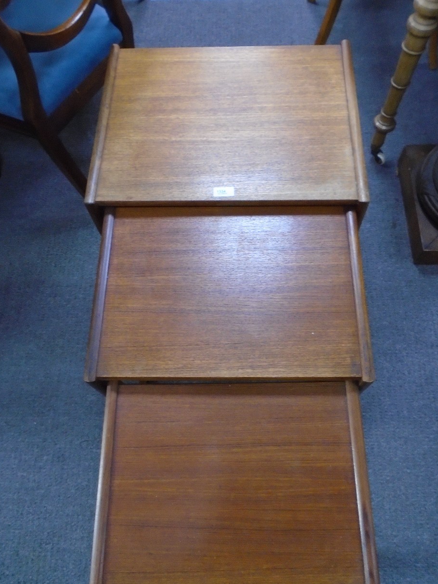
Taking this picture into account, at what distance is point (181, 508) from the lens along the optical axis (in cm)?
81

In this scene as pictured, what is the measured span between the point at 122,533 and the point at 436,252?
1062mm

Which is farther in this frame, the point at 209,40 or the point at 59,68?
the point at 209,40

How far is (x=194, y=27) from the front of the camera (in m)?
1.78

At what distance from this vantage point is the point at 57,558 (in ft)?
3.61

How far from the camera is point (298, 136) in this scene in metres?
1.02

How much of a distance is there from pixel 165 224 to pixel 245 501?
0.57 meters

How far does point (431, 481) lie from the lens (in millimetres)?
1118

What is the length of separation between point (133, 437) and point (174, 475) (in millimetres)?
105

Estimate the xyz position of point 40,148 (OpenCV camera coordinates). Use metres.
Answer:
(-0.63, -0.51, 1.60)

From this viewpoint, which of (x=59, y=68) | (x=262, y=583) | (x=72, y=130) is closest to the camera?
(x=262, y=583)

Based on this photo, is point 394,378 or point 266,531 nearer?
point 266,531

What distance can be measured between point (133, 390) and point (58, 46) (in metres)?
0.81

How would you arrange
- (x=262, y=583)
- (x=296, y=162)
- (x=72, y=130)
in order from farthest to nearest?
(x=72, y=130)
(x=296, y=162)
(x=262, y=583)

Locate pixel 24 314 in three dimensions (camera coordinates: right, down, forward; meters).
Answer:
(-0.58, 0.07, 1.36)

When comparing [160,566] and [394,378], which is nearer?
[160,566]

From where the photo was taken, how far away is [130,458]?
84 cm

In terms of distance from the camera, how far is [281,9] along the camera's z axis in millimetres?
1793

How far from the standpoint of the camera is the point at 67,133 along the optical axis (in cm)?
161

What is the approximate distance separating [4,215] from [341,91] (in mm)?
1112

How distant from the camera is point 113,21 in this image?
1.26 metres

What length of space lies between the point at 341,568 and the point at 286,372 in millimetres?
336

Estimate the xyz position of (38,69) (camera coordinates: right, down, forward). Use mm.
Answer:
(-466, -576, 1164)
